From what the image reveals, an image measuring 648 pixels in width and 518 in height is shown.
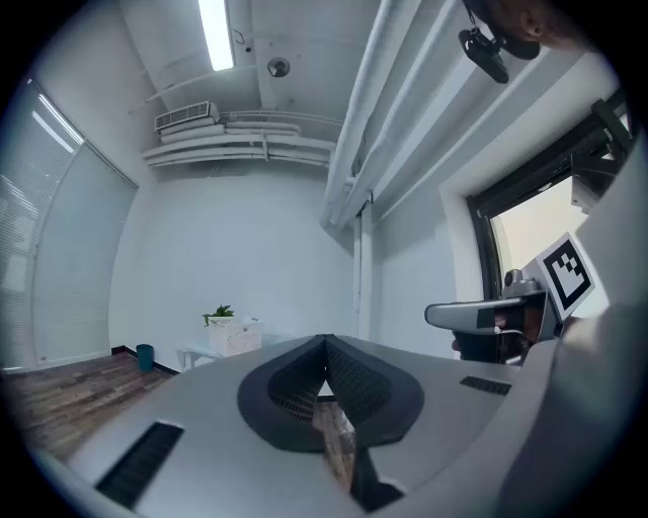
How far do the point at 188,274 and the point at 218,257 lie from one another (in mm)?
428

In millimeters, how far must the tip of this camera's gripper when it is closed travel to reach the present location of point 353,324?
1312

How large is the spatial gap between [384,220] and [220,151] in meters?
2.072

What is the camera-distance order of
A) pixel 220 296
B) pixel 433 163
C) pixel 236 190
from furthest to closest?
1. pixel 236 190
2. pixel 220 296
3. pixel 433 163

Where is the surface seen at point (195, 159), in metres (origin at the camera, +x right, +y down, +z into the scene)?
(-1.695, -1.329, 1.447)

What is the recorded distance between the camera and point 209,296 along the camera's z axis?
1414 millimetres

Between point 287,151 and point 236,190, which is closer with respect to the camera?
point 287,151

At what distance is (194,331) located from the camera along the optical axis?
129.8 centimetres

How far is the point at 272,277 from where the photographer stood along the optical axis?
1.571 m

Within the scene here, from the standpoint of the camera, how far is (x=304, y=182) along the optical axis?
1.880 m

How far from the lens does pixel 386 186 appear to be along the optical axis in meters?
1.104

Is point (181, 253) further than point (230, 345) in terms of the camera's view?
Yes

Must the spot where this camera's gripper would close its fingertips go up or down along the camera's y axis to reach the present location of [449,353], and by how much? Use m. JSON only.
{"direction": "down", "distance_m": 0.405}

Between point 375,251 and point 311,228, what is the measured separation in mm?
771

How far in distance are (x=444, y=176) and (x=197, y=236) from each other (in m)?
2.358

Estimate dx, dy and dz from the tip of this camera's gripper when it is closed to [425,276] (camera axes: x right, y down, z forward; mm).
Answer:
(598, 49, 705)

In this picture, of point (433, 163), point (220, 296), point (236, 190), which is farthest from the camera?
point (236, 190)

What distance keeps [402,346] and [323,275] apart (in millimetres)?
1020

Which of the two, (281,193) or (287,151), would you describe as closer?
(287,151)

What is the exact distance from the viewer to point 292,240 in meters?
1.689

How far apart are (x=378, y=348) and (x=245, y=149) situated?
2.168m

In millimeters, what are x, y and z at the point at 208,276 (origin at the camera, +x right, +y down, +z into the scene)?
(-1287, 190, 1456)

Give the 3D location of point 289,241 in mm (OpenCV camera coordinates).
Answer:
(-394, -205, 1680)

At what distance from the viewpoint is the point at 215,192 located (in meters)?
1.668

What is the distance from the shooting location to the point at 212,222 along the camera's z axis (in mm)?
1586

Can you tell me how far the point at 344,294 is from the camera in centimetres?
165.0

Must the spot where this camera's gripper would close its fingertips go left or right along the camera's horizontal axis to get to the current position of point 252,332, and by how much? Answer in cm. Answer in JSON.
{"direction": "left", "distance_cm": 51.7}
